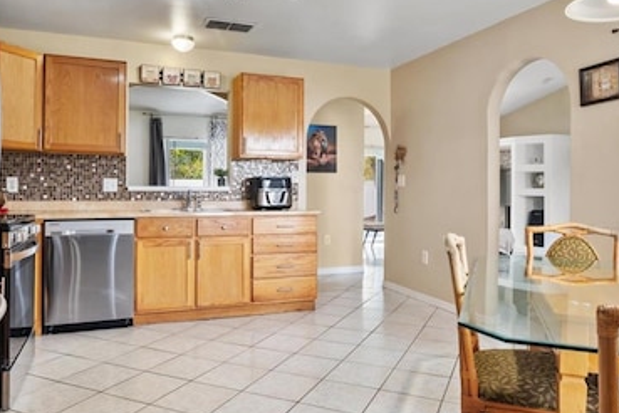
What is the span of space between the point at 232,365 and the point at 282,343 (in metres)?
0.54

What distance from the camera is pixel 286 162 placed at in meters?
5.07

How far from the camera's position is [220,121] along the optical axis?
188 inches

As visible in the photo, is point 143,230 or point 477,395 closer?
point 477,395

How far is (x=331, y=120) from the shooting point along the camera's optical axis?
254 inches

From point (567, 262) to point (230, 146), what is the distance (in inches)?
125

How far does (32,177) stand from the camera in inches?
163

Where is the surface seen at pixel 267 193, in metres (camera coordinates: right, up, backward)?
(-0.39, 0.12, -4.67)

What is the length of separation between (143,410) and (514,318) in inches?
72.7

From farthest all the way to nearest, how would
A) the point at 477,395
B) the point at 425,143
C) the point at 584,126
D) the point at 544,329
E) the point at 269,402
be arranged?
the point at 425,143
the point at 584,126
the point at 269,402
the point at 477,395
the point at 544,329

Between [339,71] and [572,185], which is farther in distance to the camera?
[339,71]

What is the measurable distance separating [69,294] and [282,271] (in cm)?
171

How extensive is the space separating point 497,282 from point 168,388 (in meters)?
1.82

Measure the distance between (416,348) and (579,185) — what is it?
153 centimetres

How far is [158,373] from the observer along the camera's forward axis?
2975 mm

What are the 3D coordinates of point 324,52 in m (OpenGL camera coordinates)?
(0.15, 1.50, -4.79)

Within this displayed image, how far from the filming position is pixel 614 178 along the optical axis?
3037mm

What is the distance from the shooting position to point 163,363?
3.14 m

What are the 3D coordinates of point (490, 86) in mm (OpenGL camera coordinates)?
(1467, 976, -4011)

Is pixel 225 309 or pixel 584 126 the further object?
pixel 225 309

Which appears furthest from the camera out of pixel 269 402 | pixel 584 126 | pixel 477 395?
pixel 584 126

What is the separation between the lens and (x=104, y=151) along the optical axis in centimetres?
418

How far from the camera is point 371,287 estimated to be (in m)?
5.59
